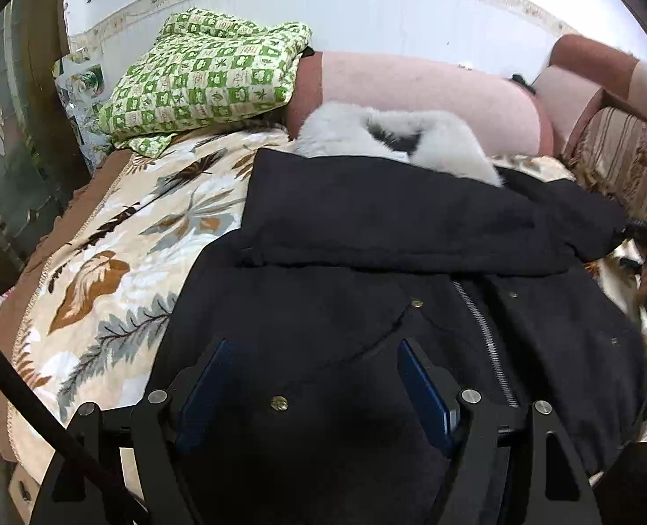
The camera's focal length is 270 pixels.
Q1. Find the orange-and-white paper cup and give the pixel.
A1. Orange-and-white paper cup not found.

Q2. Depth reading at the large black coat seen at (405, 258)? I need it in centimeters.
A2. 25.4

Q3. How much more distant from the viewpoint is the leaf-patterned blanket seen at (110, 262) than point (407, 332)? I need it in centimeters.
A3. 7.9

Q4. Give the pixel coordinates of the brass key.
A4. Not in frame.

